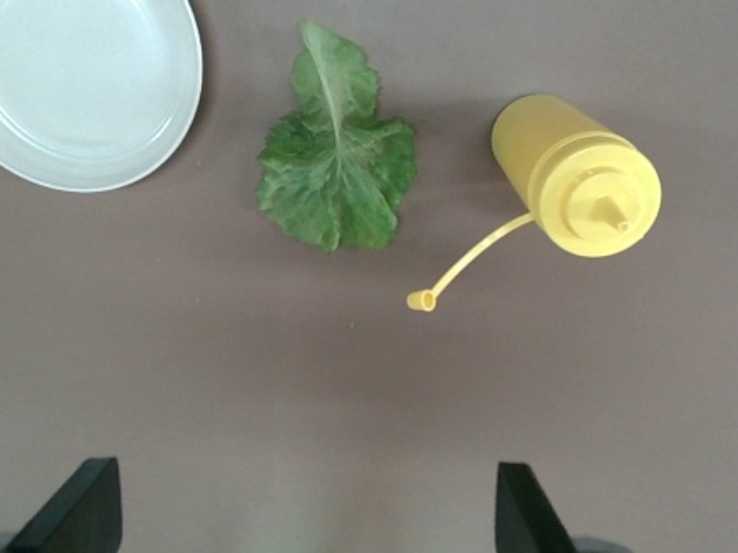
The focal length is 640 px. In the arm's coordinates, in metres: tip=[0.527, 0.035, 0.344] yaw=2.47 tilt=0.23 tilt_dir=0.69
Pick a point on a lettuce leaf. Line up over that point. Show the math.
Lettuce leaf: pixel (335, 159)
Going straight down, the gripper lands at: (358, 176)
Offset right in the image ≈ -0.017 m
Offset up in the image ≈ 0.013 m
Image right, in the arm's axes = (cos(yaw), sin(yaw)) = (cos(2.47), sin(2.47)) = (-0.783, 0.622)
Image up, in the arm's axes = (-sin(yaw), cos(yaw)) = (-0.622, -0.783)
Move = offset right * image right + offset up * image up = -0.017 * (-0.783, 0.622) + 0.013 * (-0.622, -0.783) = (0.005, -0.021) m
Target = tip + move = (0.527, 0.035) + (0.005, -0.021) = (0.532, 0.014) m
Length of the move = sqrt(0.005^2 + (-0.021)^2) = 0.022 m
Lined up before moving (within 0.02 m)? 0.022 >= 0.02, so no
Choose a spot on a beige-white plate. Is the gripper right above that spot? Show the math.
Beige-white plate: pixel (61, 42)
Going straight down, the gripper lands at: (358, 176)
Offset right in the image ≈ -0.214 m
Offset up in the image ≈ 0.098 m
Image right, in the arm's axes = (cos(yaw), sin(yaw)) = (cos(2.47), sin(2.47)) = (-0.783, 0.622)
Image up, in the arm's axes = (-sin(yaw), cos(yaw)) = (-0.622, -0.783)
Move = offset right * image right + offset up * image up = -0.214 * (-0.783, 0.622) + 0.098 * (-0.622, -0.783) = (0.107, -0.210) m
Target = tip + move = (0.527, 0.035) + (0.107, -0.210) = (0.634, -0.175) m
Length of the move = sqrt(0.107^2 + (-0.210)^2) = 0.236 m
Lined up (within 0.02 m)? 0.236 >= 0.02, so no
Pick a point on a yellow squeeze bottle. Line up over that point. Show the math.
Yellow squeeze bottle: pixel (578, 174)
Going straight down, the gripper lands at: (358, 176)
Offset right in the image ≈ 0.115 m
Offset up in the image ≈ 0.037 m
Image right, in the arm's axes = (cos(yaw), sin(yaw)) = (cos(2.47), sin(2.47)) = (-0.783, 0.622)
Image up, in the arm's axes = (-sin(yaw), cos(yaw)) = (-0.622, -0.783)
Move = offset right * image right + offset up * image up = 0.115 * (-0.783, 0.622) + 0.037 * (-0.622, -0.783) = (-0.113, 0.043) m
Target = tip + move = (0.527, 0.035) + (-0.113, 0.043) = (0.414, 0.078) m
Length of the move = sqrt((-0.113)^2 + 0.043^2) = 0.121 m
Lined up before moving (within 0.02 m)? 0.121 >= 0.02, so no
